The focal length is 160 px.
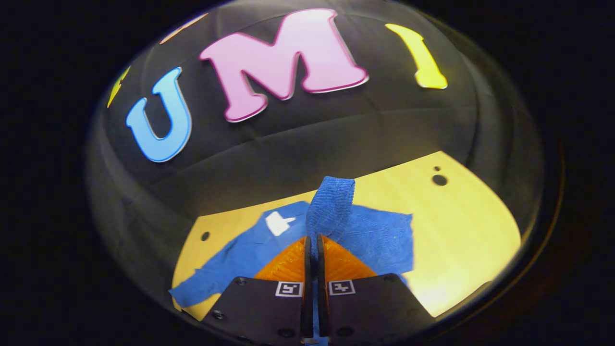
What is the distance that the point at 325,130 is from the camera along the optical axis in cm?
39.6

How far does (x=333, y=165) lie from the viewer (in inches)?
18.78

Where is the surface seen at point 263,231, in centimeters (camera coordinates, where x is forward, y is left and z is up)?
(43.8, 14.4, -19.6)

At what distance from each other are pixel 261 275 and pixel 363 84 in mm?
440

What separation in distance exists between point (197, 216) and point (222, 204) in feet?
0.819

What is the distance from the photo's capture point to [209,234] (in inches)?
19.42

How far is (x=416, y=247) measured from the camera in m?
0.240

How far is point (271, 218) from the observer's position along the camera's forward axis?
47.7 centimetres

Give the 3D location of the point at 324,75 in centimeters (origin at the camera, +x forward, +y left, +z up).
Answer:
(29.0, -3.6, 27.5)

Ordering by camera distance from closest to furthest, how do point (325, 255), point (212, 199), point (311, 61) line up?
point (325, 255) → point (311, 61) → point (212, 199)

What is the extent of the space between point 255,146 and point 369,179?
38.2 centimetres

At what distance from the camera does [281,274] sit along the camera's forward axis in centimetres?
7.7

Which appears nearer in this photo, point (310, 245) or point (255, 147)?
point (310, 245)

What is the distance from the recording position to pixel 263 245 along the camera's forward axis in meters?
0.391

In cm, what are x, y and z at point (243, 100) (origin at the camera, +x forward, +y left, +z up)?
(32.2, 16.8, 22.2)

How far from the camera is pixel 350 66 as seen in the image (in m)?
0.271

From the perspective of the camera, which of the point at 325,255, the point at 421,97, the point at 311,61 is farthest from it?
the point at 421,97

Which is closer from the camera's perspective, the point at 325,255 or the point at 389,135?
the point at 325,255

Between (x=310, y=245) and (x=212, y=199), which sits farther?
(x=212, y=199)

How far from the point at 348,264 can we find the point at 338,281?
0.084 feet

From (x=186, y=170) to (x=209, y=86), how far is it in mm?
346

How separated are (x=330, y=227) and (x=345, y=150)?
33.0 cm

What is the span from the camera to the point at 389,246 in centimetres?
25.3
